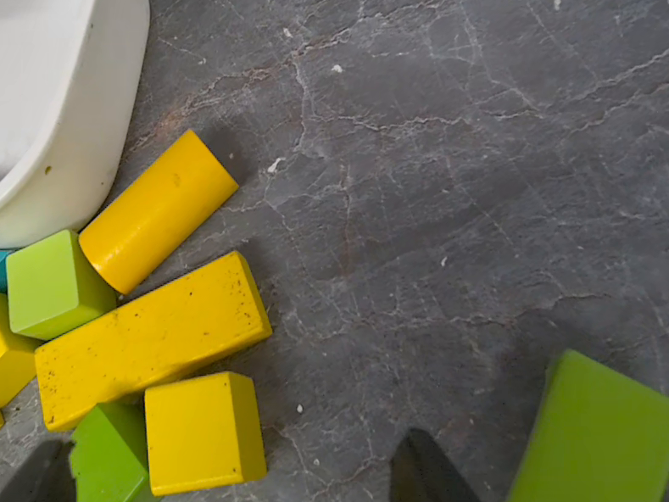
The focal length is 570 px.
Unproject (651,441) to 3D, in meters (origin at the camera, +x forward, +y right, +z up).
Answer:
(0.168, 0.076, -0.042)

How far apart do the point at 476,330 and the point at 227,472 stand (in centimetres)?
9.2

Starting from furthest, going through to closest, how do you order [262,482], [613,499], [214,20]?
[214,20] > [262,482] > [613,499]

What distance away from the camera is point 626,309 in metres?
0.20

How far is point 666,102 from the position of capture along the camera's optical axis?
21.7 centimetres

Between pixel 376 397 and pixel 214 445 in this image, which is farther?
pixel 376 397

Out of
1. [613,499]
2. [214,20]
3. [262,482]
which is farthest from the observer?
[214,20]

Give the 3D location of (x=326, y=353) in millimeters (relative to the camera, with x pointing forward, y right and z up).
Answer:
(214, -5, -32)

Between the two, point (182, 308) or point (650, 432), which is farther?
point (182, 308)

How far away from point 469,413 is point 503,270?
45 millimetres

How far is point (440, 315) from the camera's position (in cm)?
21.1

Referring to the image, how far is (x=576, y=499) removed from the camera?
0.17 meters

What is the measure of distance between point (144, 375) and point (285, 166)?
0.09 meters

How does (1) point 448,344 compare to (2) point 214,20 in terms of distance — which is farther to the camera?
(2) point 214,20

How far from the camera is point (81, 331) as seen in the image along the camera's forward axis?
21.4 centimetres

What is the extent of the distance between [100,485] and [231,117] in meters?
0.14

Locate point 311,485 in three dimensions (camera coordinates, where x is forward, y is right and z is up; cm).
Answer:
(20.5, -1.0, -7.1)

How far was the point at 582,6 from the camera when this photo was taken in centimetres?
22.9

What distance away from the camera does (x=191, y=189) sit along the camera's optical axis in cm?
21.1

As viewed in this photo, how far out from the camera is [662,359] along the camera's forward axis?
0.20 metres

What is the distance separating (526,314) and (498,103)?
73 millimetres

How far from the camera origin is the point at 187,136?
0.21 metres

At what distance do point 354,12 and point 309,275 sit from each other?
0.11 meters
